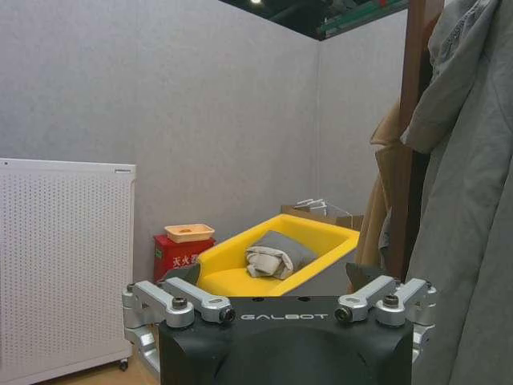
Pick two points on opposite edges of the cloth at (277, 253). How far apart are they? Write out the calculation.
Actual span ≈ 35.1 cm
Edges: (249, 272), (297, 242)
Span in the image = sqrt((297 - 249)^2 + (272 - 242)^2) = 57 px
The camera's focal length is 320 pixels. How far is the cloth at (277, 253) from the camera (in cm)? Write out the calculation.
Depth = focal length * actual span / span in the image = 320 * 35.1 / 57 = 197.1 cm
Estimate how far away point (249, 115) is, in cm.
241.4
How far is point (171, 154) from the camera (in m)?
2.088
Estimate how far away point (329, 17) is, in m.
4.746
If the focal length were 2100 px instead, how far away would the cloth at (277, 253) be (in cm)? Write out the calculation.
Depth = focal length * actual span / span in the image = 2100 * 35.1 / 57 = 1293.2 cm
